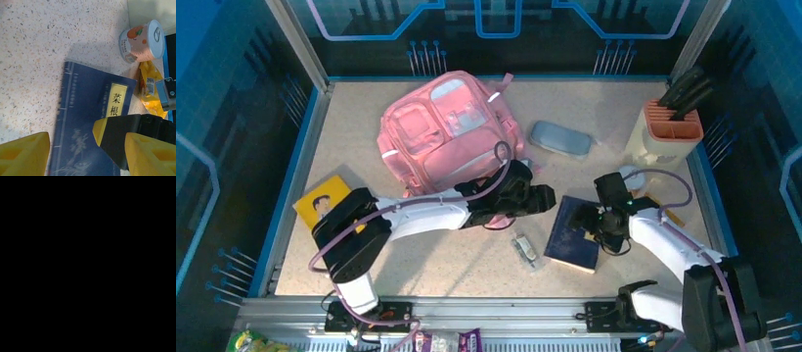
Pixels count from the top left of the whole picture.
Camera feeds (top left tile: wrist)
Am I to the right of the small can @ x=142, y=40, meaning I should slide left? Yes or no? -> no
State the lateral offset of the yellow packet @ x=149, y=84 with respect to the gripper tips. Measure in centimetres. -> 12.7 to the right
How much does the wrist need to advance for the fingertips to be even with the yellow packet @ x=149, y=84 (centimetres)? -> 19.9
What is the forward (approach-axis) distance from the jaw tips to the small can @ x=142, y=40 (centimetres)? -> 20.6
